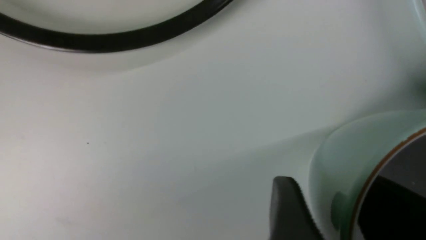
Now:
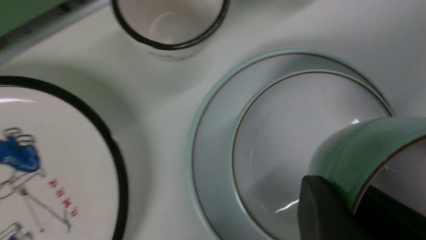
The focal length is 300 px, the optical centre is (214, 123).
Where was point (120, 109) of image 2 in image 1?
out of view
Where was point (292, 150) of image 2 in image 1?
out of view
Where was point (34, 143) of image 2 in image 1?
out of view
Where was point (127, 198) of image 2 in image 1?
out of view
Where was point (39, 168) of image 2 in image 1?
out of view
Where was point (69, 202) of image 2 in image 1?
out of view
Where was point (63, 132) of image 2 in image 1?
out of view
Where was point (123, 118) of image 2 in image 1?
out of view
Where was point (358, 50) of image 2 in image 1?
out of view
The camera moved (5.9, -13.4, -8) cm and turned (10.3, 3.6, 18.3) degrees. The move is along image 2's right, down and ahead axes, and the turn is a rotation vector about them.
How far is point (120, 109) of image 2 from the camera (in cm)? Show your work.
Same point in image 1: out of view, so can't triangulate
Estimated depth ≈ 24.6 cm
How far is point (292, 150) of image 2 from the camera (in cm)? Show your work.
Same point in image 1: out of view, so can't triangulate
Estimated depth ≈ 24.8 cm
